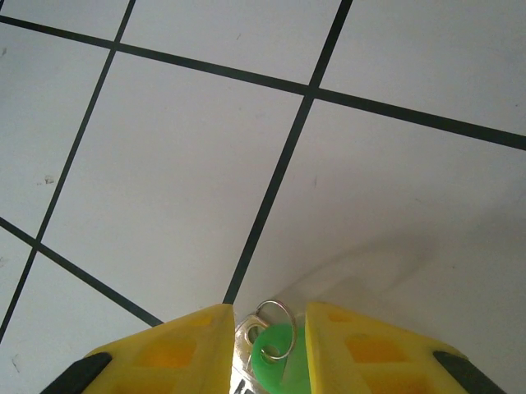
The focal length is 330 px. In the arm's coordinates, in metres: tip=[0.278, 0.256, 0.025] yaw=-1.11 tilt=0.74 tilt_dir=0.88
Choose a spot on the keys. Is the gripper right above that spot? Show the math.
Keys: pixel (273, 363)
Going straight down, the gripper lands at: (285, 313)
Offset right in the image: about -0.005 m
Offset up in the image: about -0.017 m
Image right, in the arm's axes = (cos(yaw), sin(yaw)) = (cos(-1.11), sin(-1.11)) = (0.445, -0.896)
Image up, in the arm's axes = (-sin(yaw), cos(yaw)) = (0.896, 0.445)
Move = offset right * image right + offset up * image up = -0.005 * (0.445, -0.896) + (-0.017) * (0.896, 0.445) = (-0.017, -0.003) m
New position = tip + move = (0.278, 0.256) + (-0.017, -0.003) = (0.261, 0.253) m
Distance to move = sqrt((-0.017)^2 + (-0.003)^2) = 0.017 m
Lined up (within 0.02 m)? 0.017 < 0.02, so yes
